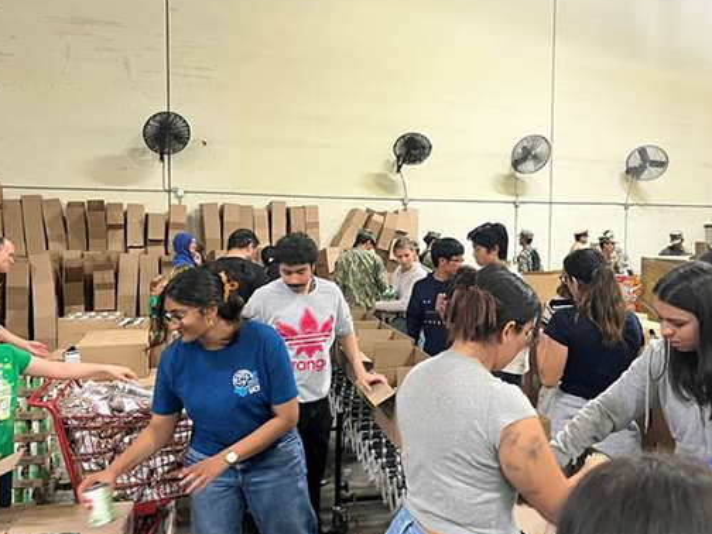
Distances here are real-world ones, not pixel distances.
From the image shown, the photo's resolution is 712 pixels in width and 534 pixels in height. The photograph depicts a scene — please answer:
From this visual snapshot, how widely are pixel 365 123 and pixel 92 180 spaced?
3.41m

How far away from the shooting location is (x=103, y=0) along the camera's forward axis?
7319 millimetres

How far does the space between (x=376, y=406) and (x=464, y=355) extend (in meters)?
1.27

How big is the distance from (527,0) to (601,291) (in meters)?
8.07

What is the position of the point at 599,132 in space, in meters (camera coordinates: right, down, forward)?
(3.74, -2.07, 9.52)

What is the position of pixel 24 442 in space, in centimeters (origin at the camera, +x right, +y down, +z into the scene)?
(-151, 80, 297)

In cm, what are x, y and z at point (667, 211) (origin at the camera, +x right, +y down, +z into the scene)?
(501, -90, 995)

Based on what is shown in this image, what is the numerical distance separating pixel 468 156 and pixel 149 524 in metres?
7.02

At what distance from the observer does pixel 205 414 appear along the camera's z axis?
1957 millimetres

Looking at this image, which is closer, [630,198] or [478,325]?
[478,325]

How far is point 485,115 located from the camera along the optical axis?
8882 mm

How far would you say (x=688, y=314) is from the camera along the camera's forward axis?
1.41 metres

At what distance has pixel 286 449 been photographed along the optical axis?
2.06 meters

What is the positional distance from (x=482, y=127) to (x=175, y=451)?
7352 millimetres

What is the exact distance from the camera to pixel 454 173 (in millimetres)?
8742

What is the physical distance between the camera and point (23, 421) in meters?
3.08

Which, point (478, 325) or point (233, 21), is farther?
point (233, 21)

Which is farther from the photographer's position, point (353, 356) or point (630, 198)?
point (630, 198)

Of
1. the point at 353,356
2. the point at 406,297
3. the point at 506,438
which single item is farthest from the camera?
the point at 406,297

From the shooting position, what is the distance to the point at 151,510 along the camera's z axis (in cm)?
254

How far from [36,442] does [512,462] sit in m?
2.60

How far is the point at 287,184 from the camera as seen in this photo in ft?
26.3

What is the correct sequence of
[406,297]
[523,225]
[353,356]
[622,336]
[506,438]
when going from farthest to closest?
[523,225], [406,297], [353,356], [622,336], [506,438]
